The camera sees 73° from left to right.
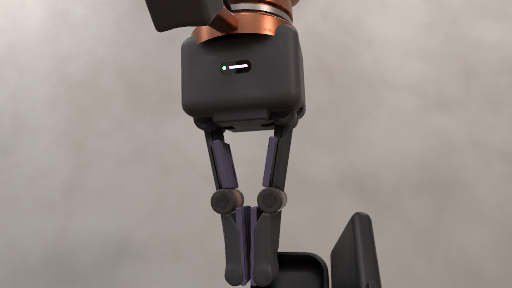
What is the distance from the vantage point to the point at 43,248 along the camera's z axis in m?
1.682

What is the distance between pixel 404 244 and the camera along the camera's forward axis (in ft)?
5.454

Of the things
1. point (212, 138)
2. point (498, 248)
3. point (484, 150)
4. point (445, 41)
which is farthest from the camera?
point (445, 41)

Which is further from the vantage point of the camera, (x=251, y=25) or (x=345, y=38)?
(x=345, y=38)

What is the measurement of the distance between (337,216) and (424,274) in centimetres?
47.2

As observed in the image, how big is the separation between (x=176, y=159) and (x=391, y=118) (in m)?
1.126

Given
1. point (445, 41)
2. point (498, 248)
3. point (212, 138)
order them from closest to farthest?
point (212, 138), point (498, 248), point (445, 41)

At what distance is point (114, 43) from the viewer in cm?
193.3

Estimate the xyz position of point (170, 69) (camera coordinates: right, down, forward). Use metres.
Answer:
(-0.463, -0.403, 1.892)

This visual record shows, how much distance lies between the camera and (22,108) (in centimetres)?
185.2

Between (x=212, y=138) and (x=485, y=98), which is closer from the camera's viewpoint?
(x=212, y=138)

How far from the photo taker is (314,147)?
177.9cm

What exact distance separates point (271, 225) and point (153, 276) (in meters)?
1.631

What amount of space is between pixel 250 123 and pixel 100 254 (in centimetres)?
172.5

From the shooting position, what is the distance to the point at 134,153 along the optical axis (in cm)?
178.5

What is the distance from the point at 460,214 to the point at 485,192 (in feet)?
0.565

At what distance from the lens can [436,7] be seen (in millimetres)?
1956

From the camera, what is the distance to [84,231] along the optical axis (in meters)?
1.698

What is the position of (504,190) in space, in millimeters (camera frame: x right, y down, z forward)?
(1220, 228, 1715)

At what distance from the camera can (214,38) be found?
0.204 m

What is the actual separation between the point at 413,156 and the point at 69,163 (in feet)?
5.722

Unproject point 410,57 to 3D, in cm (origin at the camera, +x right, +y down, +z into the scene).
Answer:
(83.5, -46.7, 188.8)

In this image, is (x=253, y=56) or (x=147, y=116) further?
(x=147, y=116)
